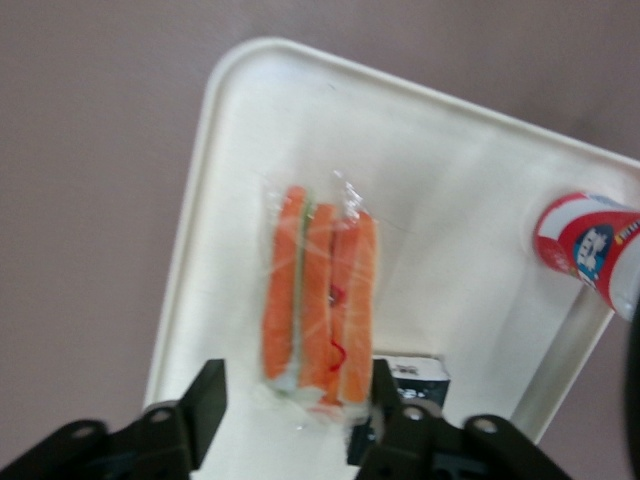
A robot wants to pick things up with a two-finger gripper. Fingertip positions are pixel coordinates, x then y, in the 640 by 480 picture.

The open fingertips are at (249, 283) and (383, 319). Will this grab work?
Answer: Yes

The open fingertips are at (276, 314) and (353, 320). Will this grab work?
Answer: No

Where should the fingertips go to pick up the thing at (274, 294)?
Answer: [[245, 291], [387, 310]]

